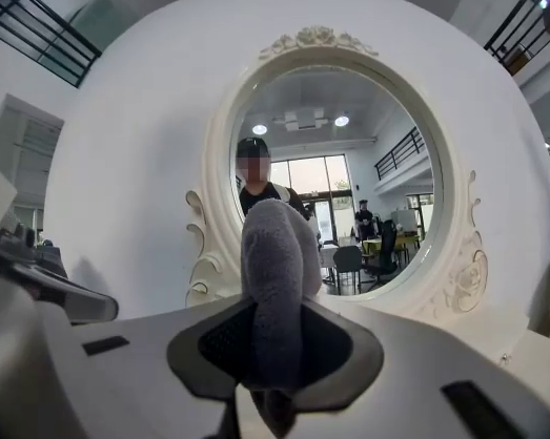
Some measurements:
Say whether the spot at <266, 269> sits closer to the lens than the spot at <164, 137> does.
Options: No | Yes
Yes
Which is the far one, the spot at <251, 343> or the spot at <391, 298>?
Options: the spot at <251, 343> | the spot at <391, 298>
the spot at <391, 298>
I'd like the distance from the camera to the spot at <320, 326>.
Options: 7.2 centimetres | 10.9 centimetres
7.2 centimetres
I'd like the distance from the camera to the spot at <192, 304>.
Options: 27.3 centimetres | 57.0 centimetres | 248.2 centimetres | 118.9 centimetres
27.3 centimetres
Is it more than 80 centimetres from the camera to the spot at <196, 164>?
Options: Yes | No
No
